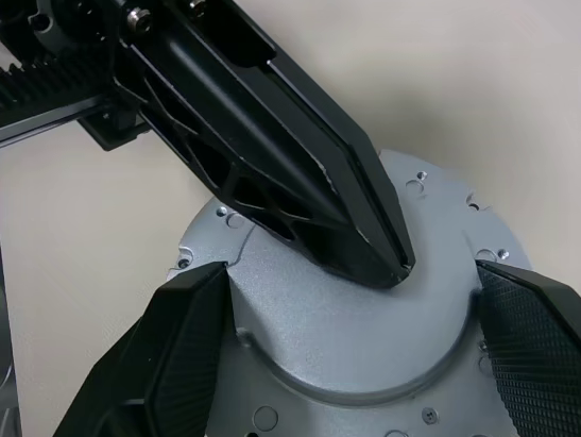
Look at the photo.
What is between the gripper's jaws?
A rounded grey metal part.

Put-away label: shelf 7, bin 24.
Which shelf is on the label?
The label says shelf 7.

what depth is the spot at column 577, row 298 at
Close to 0.071 meters.

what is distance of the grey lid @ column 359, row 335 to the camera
Estimated at 0.088 meters.

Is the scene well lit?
Yes, it's clearly lit.

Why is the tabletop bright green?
It isn't green; it's pale beige.

